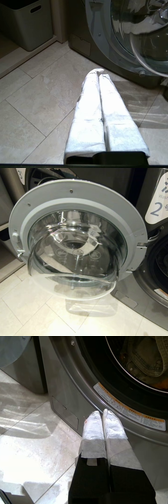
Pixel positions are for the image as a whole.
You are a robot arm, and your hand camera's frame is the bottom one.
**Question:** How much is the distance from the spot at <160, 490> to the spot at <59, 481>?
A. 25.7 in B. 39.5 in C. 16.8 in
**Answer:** C

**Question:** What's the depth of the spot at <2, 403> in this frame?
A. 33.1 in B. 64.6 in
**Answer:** A

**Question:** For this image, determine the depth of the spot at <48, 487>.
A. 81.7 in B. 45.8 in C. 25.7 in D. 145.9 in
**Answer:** C

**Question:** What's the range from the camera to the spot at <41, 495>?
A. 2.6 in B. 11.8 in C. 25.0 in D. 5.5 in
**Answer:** C

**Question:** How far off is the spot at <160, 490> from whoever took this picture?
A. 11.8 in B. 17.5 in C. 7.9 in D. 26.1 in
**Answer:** D

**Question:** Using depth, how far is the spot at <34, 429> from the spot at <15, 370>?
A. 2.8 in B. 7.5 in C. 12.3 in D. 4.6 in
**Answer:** C

